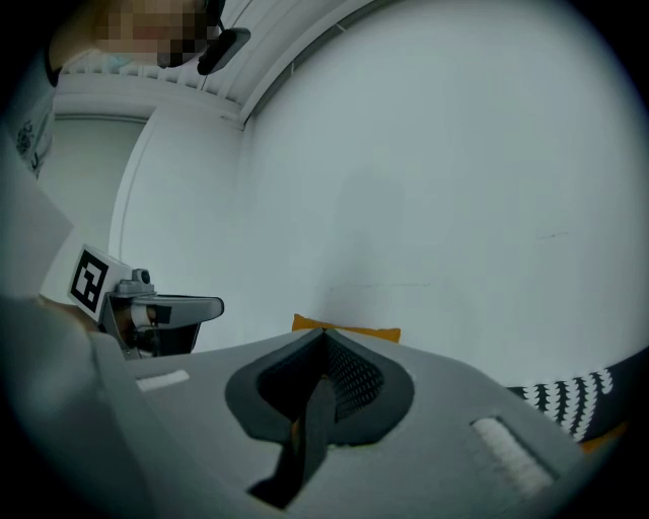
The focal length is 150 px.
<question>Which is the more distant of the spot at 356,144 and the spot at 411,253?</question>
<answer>The spot at 356,144.</answer>
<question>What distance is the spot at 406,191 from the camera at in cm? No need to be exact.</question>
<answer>37 centimeters.</answer>
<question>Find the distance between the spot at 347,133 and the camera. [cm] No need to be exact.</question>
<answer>50 centimeters.</answer>
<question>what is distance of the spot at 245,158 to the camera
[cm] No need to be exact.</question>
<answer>116 centimeters.</answer>
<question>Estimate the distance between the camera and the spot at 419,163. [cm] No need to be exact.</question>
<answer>34 centimeters.</answer>
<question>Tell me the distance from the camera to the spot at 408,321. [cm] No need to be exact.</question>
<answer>36 centimeters.</answer>
